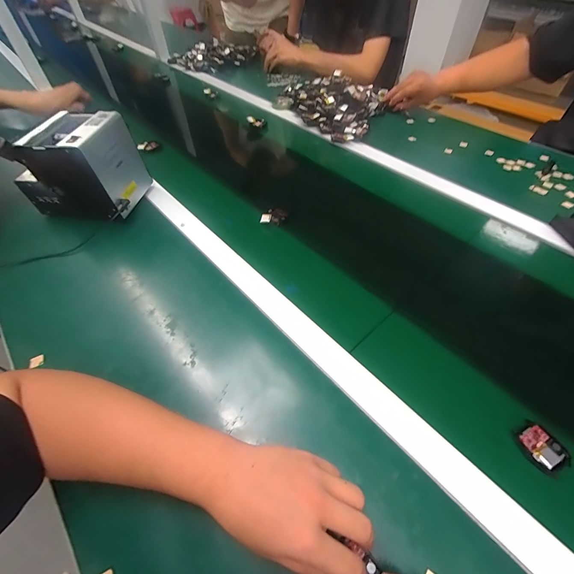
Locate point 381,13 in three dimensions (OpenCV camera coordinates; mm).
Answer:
(283, -814, 901)

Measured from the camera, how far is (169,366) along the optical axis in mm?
386

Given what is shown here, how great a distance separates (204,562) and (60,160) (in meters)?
0.571

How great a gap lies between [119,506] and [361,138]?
31.43 inches

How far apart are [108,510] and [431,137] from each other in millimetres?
913

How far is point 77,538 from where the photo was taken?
278 millimetres

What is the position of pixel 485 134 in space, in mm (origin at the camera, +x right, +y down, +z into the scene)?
(493, -378, 751)

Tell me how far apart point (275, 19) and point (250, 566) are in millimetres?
1721

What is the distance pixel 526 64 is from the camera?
77.8 cm

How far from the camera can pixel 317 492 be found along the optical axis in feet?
0.790

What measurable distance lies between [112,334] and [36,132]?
1.236 feet

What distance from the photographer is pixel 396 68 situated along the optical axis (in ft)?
3.473

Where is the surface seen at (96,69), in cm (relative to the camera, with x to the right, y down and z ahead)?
(-102.0, -116.3, 161.3)

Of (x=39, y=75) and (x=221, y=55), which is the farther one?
(x=221, y=55)

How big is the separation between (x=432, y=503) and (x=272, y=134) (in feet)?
5.120

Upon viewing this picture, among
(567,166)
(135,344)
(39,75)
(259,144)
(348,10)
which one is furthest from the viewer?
(259,144)

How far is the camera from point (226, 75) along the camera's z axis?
1057 millimetres

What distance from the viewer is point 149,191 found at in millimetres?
615

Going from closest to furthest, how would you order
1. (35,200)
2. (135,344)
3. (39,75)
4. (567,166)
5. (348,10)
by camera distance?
(135,344), (35,200), (567,166), (39,75), (348,10)

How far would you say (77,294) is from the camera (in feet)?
1.608

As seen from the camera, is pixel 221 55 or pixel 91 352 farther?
pixel 221 55

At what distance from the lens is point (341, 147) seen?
0.728 metres
